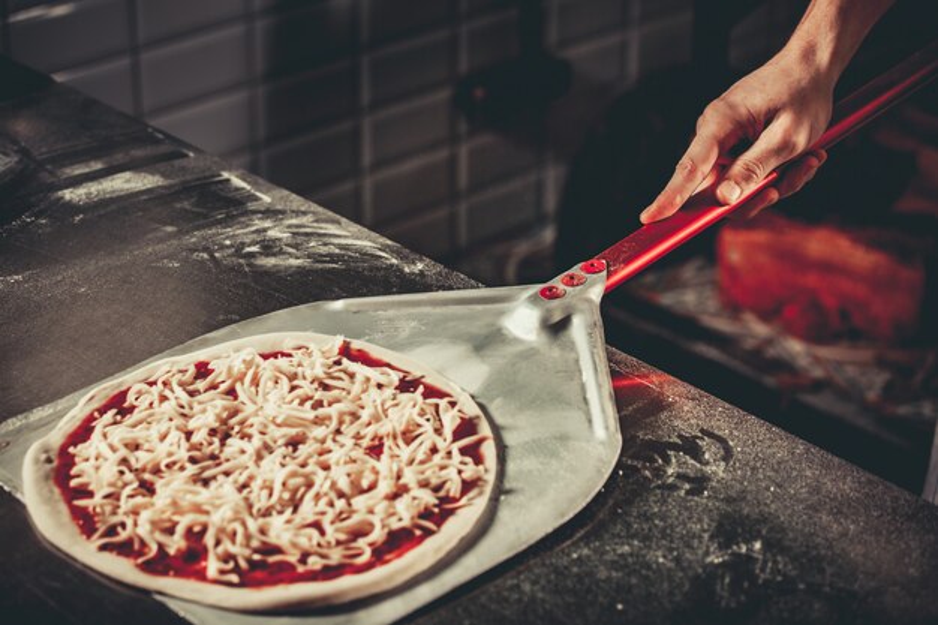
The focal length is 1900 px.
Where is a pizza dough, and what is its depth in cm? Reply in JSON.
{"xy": [267, 472], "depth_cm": 119.6}
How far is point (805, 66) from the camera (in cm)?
158.4
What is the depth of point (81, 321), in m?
1.382
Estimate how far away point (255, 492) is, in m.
1.178
